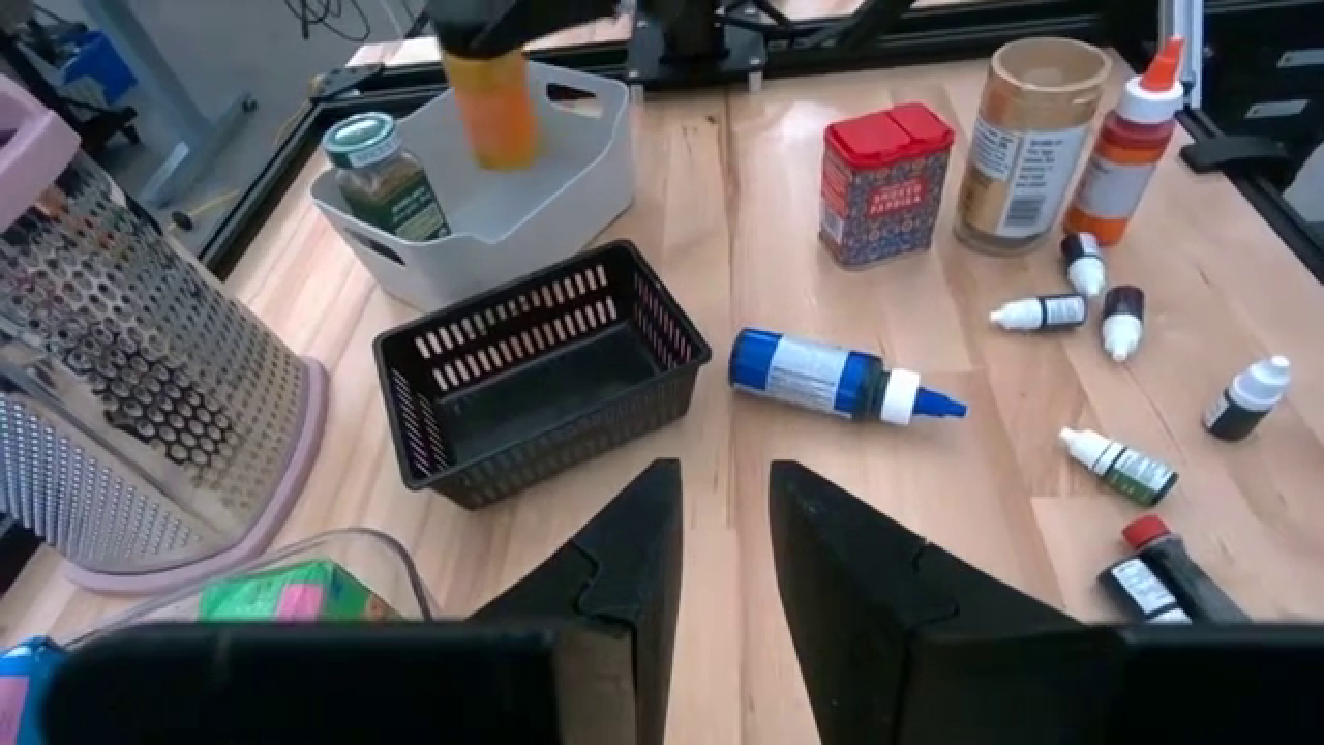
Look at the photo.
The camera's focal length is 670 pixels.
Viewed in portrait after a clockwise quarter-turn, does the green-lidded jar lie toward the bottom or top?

top

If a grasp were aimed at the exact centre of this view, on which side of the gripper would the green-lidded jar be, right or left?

left

